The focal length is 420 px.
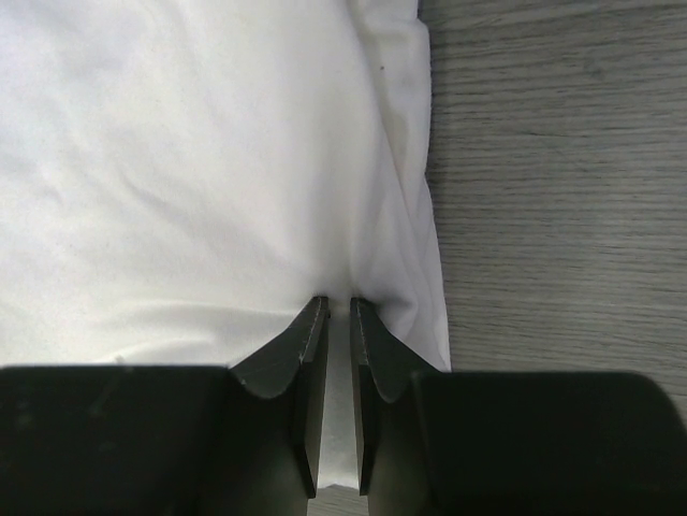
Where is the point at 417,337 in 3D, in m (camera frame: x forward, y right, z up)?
(0.139, 0.024, -0.026)

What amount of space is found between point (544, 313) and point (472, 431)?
12.0 cm

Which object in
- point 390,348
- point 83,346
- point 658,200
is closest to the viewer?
point 390,348

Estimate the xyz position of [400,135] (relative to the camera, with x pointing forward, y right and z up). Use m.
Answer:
(0.125, 0.017, 0.036)

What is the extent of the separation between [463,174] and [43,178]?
5.84 inches

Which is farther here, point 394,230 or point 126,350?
point 126,350

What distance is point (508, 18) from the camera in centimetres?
11.5

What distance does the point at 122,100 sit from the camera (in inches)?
5.43

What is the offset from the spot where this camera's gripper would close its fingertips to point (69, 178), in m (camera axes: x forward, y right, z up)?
(0.000, -0.096, 0.046)

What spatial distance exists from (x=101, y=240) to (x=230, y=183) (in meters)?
0.058

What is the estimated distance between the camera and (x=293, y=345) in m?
0.098

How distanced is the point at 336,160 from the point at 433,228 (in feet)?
0.126

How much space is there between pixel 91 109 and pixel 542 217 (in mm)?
152

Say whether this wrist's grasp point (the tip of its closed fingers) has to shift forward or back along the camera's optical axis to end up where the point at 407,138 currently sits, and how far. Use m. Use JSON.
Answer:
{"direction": "back", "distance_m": 0.025}

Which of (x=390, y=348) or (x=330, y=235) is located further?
(x=330, y=235)

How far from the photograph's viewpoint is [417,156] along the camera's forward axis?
126 millimetres

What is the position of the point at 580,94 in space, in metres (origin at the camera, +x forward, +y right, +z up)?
(0.116, 0.066, 0.045)

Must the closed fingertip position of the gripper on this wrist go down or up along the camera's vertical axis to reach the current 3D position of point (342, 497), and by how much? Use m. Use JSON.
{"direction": "down", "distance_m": 0.090}

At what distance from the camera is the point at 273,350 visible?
0.309 feet

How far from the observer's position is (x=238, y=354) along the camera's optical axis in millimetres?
154

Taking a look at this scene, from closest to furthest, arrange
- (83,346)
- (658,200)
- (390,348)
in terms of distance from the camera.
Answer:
(390,348)
(658,200)
(83,346)

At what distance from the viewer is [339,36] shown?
0.117m

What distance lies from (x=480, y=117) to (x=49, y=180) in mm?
150

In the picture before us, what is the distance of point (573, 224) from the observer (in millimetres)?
127

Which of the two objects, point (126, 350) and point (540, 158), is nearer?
point (540, 158)

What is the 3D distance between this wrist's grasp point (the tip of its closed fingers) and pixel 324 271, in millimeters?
19

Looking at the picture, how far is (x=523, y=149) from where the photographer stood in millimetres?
125
